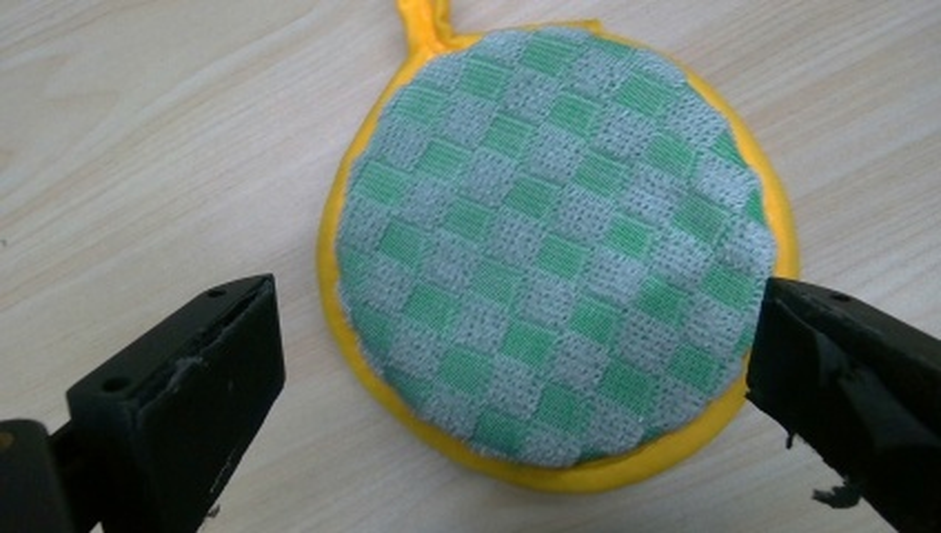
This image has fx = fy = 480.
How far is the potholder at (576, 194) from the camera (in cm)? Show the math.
Physical size ≈ 11.5 cm
Edges: (479, 470), (630, 43)
Size in the image = √((630 - 479)² + (470 - 43)²) = 453 px
Depth = focal length × physical size / size in the image = 480 × 11.5 / 453 = 12.2 cm
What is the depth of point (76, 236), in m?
0.157
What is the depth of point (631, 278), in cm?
11.0
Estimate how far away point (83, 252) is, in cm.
15.6
